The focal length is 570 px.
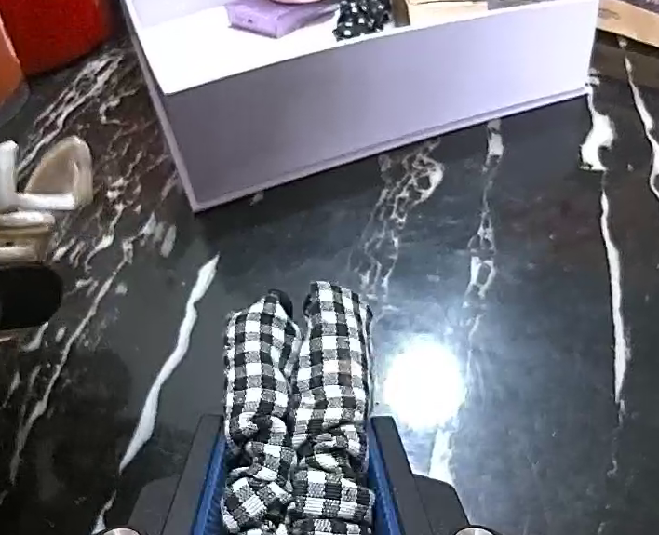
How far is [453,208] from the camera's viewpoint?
0.764 feet

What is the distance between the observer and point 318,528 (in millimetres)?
95

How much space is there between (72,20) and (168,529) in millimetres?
375

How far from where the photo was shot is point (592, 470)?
0.504 feet

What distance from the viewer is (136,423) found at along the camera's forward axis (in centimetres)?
17.6

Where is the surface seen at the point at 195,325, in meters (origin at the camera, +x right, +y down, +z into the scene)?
(-0.048, 0.021, 0.202)

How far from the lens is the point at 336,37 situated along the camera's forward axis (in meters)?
0.309

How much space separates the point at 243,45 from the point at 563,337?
26.4cm

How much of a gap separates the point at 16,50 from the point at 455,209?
12.41 inches

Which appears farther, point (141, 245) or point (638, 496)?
point (141, 245)

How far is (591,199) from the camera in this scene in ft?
0.758

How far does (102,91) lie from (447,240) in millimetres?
241

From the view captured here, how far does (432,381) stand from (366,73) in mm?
129

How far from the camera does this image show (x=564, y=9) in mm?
245

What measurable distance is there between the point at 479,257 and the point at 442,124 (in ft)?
0.266

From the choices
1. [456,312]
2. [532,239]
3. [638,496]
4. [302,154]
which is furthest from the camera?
[302,154]

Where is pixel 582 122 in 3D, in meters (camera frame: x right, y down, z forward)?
(0.132, -0.075, 0.271)

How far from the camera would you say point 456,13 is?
287 mm

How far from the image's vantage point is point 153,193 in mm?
255

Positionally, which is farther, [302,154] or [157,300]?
[302,154]

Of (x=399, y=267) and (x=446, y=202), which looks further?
(x=446, y=202)

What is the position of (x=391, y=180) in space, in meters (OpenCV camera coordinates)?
(0.027, -0.038, 0.248)

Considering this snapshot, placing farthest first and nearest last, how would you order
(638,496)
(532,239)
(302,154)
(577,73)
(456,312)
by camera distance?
(577,73) > (302,154) > (532,239) > (456,312) > (638,496)
